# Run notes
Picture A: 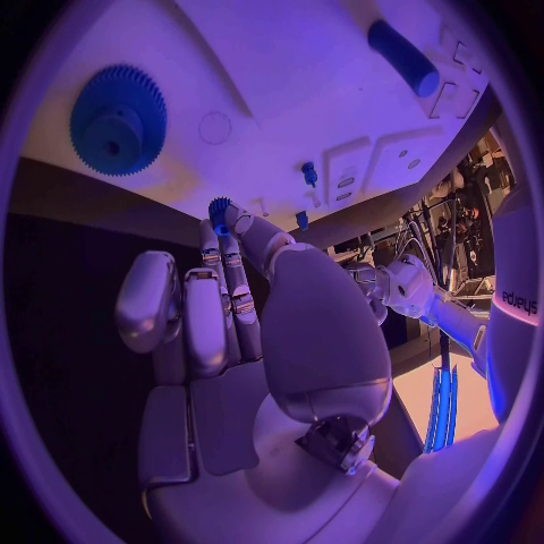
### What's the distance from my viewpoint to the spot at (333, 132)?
roughly 10.8 cm

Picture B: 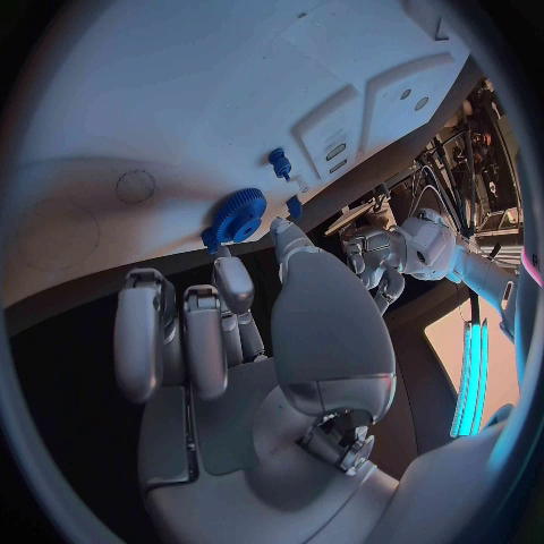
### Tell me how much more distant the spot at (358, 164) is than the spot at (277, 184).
roughly 5.3 cm

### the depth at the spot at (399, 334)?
roughly 179.7 cm

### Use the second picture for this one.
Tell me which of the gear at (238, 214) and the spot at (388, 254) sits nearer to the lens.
the gear at (238, 214)

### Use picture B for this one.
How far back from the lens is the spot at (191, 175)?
roughly 8.3 cm

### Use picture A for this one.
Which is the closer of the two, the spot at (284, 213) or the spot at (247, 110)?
the spot at (247, 110)

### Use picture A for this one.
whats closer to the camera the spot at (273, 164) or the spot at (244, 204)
the spot at (273, 164)

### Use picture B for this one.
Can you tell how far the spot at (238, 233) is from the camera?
roughly 14.4 cm

